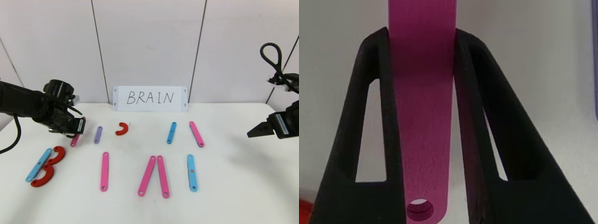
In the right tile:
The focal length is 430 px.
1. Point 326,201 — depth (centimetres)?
I'd estimate 7.6 centimetres.
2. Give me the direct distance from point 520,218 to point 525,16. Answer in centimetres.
I get 9.2 centimetres.
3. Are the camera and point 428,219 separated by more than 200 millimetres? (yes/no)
no
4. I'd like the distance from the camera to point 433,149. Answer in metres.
Somewhere near 0.130 metres.
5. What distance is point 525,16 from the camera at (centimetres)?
It's roughly 15.2 centimetres from the lens.
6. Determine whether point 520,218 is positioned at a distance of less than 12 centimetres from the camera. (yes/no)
yes
